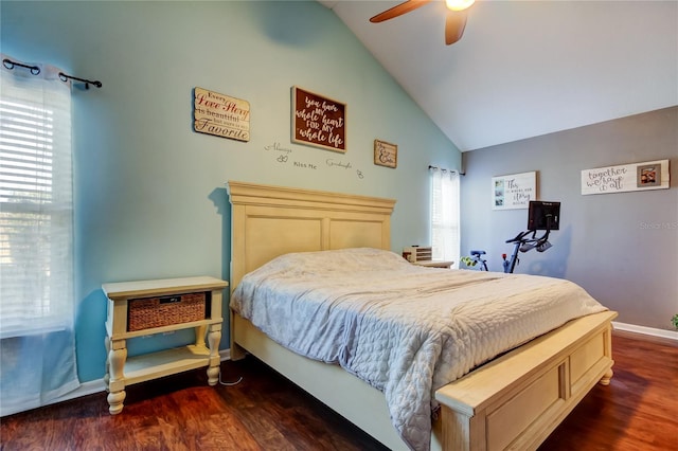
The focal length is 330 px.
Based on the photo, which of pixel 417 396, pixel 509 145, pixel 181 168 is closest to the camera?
pixel 417 396

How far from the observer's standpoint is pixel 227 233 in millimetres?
2615

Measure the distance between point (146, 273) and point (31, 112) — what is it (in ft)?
3.67

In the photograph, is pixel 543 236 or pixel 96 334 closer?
pixel 96 334

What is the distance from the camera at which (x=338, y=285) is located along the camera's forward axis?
1.91 metres

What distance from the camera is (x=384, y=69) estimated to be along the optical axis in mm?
3867

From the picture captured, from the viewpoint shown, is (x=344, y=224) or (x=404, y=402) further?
(x=344, y=224)

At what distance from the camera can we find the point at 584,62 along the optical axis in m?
3.06

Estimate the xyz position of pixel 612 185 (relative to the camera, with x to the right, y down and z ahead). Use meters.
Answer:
(2.89, -0.42, 3.46)

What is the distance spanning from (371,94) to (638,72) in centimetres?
248

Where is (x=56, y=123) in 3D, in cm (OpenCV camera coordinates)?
(-164, -59, 190)

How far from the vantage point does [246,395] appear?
6.57 feet

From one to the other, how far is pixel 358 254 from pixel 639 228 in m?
2.89

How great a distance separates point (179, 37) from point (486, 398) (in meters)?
2.90

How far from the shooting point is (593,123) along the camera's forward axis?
11.8 feet

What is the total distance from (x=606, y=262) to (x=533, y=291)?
247 cm

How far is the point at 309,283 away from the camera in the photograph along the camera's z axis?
2.01m

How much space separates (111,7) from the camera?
215cm

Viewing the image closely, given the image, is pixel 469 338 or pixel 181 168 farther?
pixel 181 168

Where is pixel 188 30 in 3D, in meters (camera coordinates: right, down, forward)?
(-1.13, -1.47, 2.46)

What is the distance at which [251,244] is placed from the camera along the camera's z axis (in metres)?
2.60

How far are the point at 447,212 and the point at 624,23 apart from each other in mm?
2531

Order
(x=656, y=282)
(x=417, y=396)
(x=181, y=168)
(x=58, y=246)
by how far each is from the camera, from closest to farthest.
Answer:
(x=417, y=396) → (x=58, y=246) → (x=181, y=168) → (x=656, y=282)
